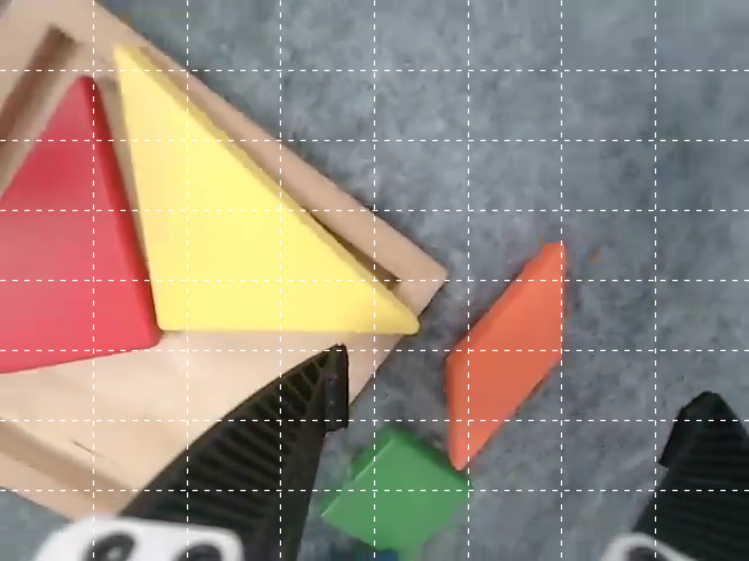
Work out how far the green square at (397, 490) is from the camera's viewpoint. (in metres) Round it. 0.17 m
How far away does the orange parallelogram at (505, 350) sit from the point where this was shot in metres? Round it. 0.16 m
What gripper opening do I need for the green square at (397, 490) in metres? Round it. 0.04 m
